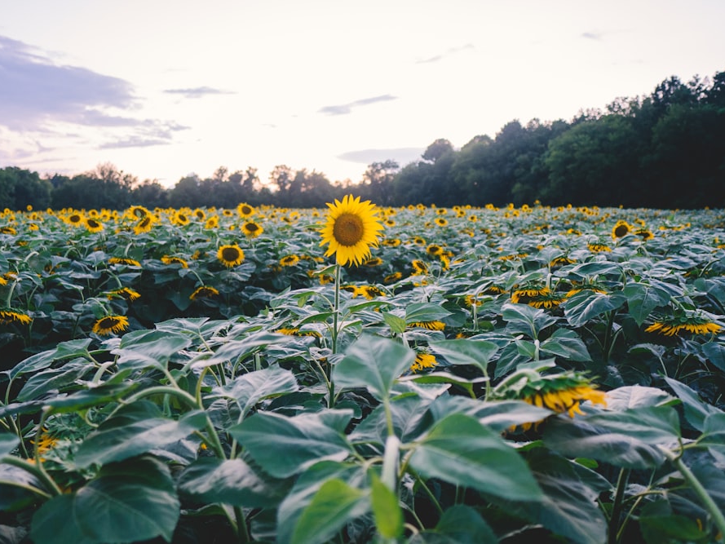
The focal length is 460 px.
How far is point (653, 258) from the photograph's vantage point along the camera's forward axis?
122 inches

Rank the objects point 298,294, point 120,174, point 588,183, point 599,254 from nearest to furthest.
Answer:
point 298,294, point 599,254, point 120,174, point 588,183

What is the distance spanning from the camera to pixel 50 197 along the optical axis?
2828cm

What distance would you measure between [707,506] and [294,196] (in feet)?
128

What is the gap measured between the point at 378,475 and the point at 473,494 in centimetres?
64

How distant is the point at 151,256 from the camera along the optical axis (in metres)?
5.27

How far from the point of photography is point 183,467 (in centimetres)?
75

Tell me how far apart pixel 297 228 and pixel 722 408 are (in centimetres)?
595

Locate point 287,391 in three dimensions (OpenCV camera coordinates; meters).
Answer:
(-0.14, 0.22, 0.85)

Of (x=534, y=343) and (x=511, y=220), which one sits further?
(x=511, y=220)

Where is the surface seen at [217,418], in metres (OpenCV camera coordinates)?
(-0.28, 0.29, 0.90)

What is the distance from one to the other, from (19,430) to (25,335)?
7.59ft

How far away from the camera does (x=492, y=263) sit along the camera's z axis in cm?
309

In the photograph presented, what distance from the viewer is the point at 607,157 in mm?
44868

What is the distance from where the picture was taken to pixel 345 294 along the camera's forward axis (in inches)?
87.8

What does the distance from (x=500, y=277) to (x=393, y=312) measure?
3.17ft

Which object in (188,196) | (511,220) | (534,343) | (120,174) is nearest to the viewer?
(534,343)

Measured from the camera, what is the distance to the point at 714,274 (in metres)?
2.79

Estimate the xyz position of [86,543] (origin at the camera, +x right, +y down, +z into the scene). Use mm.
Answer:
(-320, 316, 530)

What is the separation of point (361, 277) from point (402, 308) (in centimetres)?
447

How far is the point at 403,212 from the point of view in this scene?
14373mm

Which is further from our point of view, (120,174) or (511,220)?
(120,174)

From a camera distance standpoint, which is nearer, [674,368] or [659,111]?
[674,368]
